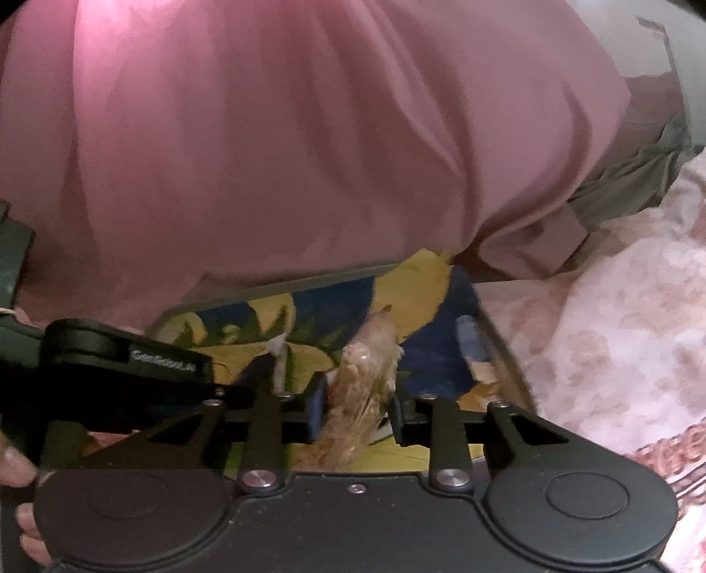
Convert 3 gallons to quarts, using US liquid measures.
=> 12 quarts
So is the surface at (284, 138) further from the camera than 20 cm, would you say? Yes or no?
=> Yes.
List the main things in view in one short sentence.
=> A black gripper, a pale brown wrinkled item, a patterned blue and yellow tray, pink fabric, a pale patterned cloth and part of a person's hand are in view.
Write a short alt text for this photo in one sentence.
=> A black gripper holds a pale brown wrinkled item over a blue and yellow patterned tray, with pink fabric behind it.
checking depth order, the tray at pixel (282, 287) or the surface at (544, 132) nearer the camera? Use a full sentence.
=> Comparing the tray at pixel (282, 287) and the surface at (544, 132), the smaller distance from the camera belongs to the surface at (544, 132).
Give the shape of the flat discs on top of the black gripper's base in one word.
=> Round
